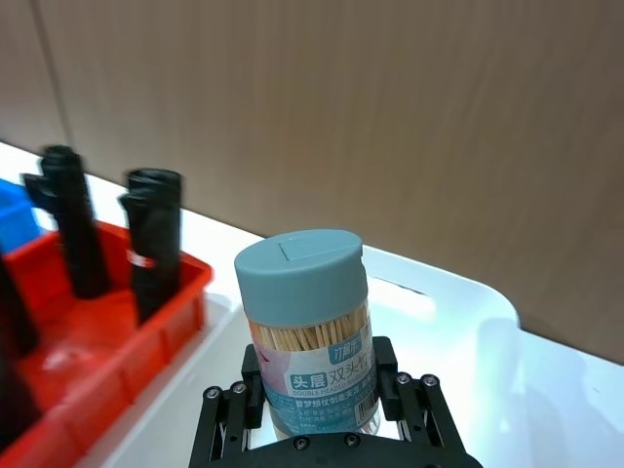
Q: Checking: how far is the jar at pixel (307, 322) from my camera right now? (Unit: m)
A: 0.116 metres.
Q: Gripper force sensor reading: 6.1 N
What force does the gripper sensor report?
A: The gripper force sensor reports 6.1 N.
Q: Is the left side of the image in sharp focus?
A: No, the objects on the left side appear noticeably blurred.
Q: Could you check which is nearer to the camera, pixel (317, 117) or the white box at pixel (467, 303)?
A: The white box at pixel (467, 303).
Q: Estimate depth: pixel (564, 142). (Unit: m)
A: 0.330 metres.
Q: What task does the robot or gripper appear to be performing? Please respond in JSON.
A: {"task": "gripping a container of toothpicks, possibly to pick it up from or place it into the white bin"}
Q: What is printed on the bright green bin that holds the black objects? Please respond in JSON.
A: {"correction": "The bin holding the black objects is red, not green, and no printing can be made out on it."}
